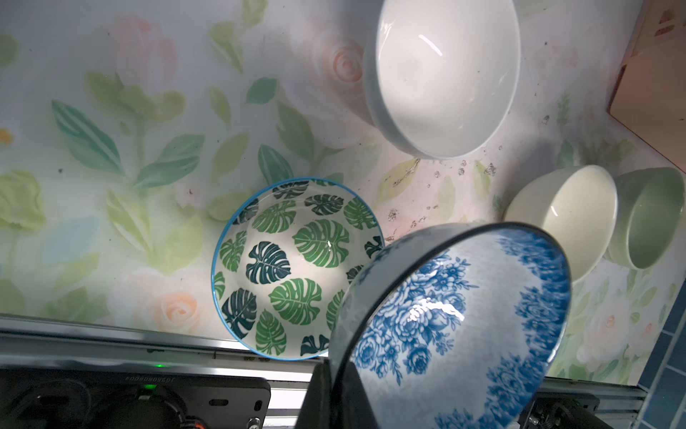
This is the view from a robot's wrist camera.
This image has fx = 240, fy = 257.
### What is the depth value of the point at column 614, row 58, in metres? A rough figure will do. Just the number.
0.30

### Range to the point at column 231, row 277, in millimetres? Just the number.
164

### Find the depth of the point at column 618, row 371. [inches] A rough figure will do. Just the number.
19

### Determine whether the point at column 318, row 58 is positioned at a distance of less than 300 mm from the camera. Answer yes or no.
Yes

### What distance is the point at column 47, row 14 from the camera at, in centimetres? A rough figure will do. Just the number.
14

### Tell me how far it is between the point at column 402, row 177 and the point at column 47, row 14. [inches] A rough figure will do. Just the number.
10

